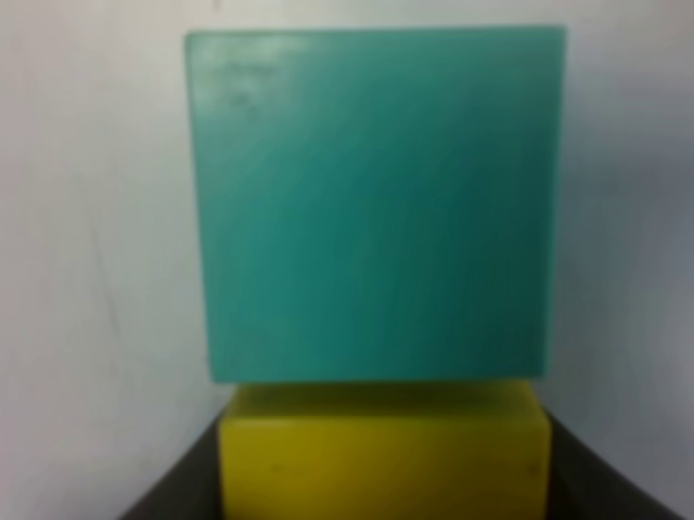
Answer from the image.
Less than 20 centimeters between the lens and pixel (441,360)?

yes

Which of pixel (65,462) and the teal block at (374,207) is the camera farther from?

pixel (65,462)

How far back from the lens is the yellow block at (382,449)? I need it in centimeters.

9.2 centimeters

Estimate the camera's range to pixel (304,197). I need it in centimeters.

8.2 centimeters

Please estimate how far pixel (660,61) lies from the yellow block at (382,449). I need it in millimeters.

74 millimeters

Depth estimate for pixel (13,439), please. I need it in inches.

4.8 inches

